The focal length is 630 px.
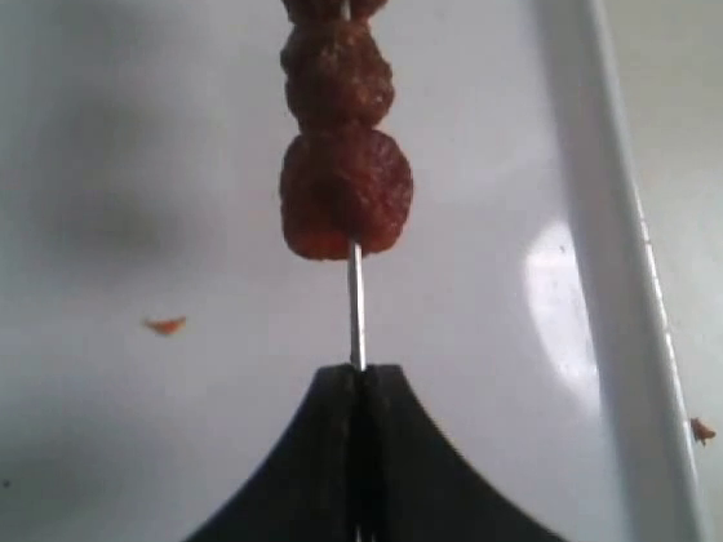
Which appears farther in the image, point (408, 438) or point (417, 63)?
point (417, 63)

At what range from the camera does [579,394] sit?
183 millimetres

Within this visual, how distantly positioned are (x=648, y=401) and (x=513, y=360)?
0.05m

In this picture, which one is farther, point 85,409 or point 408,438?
point 85,409

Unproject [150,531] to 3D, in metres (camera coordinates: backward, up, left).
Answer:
(-0.134, -0.054, 0.044)

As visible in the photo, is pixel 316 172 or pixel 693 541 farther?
pixel 693 541

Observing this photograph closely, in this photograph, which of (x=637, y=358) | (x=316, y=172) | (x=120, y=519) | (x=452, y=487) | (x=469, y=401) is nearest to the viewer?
(x=452, y=487)

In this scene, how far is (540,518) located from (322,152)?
11.9 cm

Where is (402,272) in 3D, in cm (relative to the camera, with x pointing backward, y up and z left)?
(-16.7, 0.0, -1.1)

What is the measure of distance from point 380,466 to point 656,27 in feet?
0.67

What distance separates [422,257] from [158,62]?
0.270 ft

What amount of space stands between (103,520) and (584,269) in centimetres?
14.2

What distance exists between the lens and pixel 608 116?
7.87 inches

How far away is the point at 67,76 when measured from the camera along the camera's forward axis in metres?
0.14

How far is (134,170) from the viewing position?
144mm

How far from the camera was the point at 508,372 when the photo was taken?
0.17 meters

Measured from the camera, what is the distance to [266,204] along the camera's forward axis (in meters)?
0.15

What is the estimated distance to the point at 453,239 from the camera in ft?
0.57

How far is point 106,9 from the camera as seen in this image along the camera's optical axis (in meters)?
0.15

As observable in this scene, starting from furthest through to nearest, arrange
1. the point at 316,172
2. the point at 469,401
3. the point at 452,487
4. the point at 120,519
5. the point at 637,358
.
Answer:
the point at 637,358 → the point at 469,401 → the point at 120,519 → the point at 316,172 → the point at 452,487

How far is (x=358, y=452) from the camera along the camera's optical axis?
10.4 centimetres

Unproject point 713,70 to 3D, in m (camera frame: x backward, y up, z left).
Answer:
(-0.233, 0.073, -0.128)
